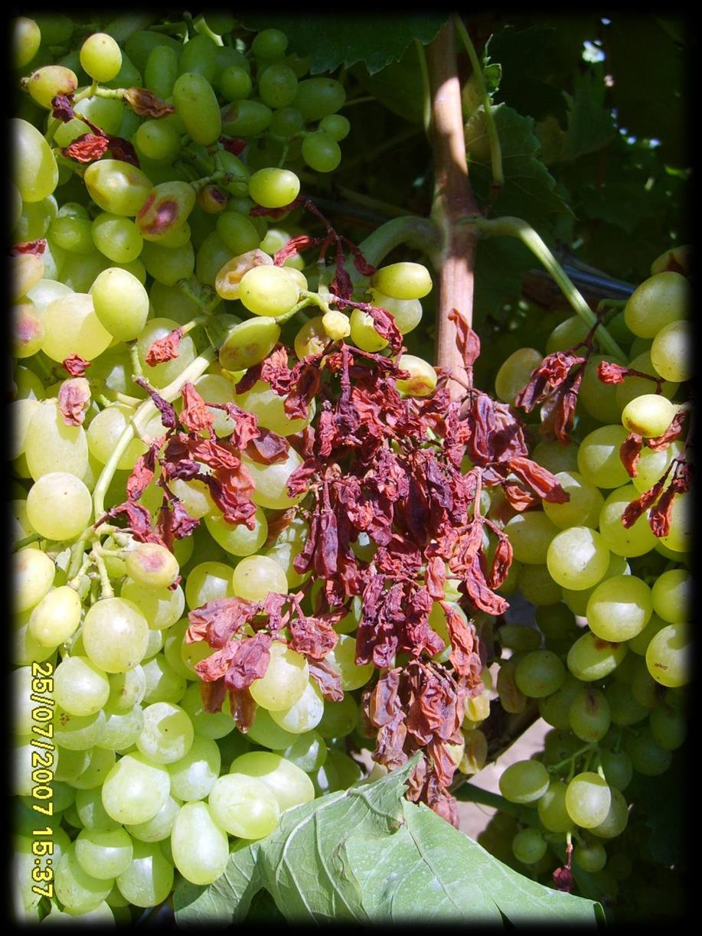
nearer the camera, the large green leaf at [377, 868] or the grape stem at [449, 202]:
large green leaf
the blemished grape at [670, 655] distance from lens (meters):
0.42
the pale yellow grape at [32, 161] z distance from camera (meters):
0.39
